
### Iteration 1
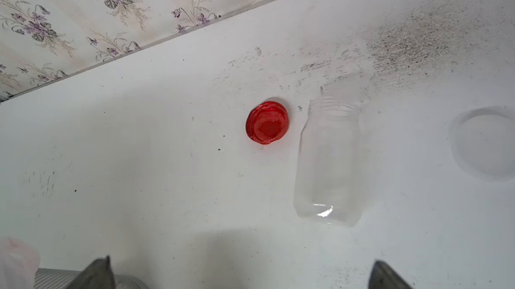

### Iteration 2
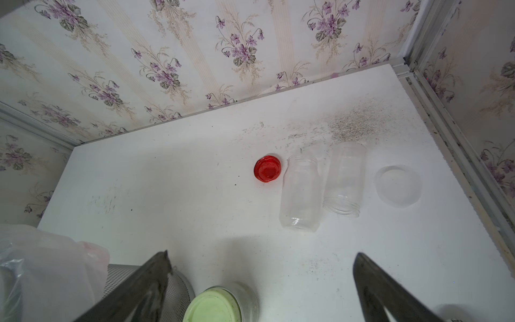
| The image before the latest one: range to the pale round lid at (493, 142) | 321 mm |
